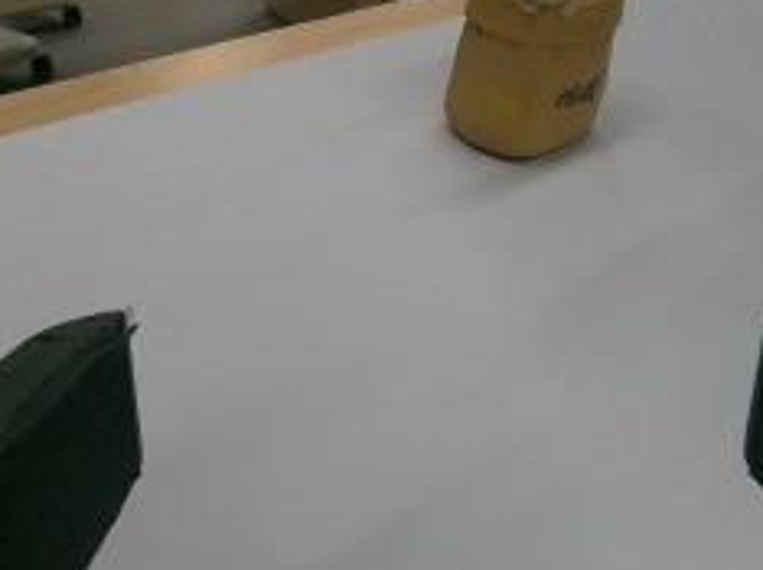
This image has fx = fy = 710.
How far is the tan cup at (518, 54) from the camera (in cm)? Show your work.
Actual span ~ 7.2 cm
Endpoints: (461, 42), (604, 73)
Apparent span = sqrt((604 - 461)**2 + (73 - 42)**2) = 146 px
Distance from the camera = focal length * actual span / apparent span = 710 * 7.2 / 146 = 35.0 cm
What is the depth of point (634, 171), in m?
0.356
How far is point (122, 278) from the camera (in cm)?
28.7
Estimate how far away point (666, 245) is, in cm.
31.0
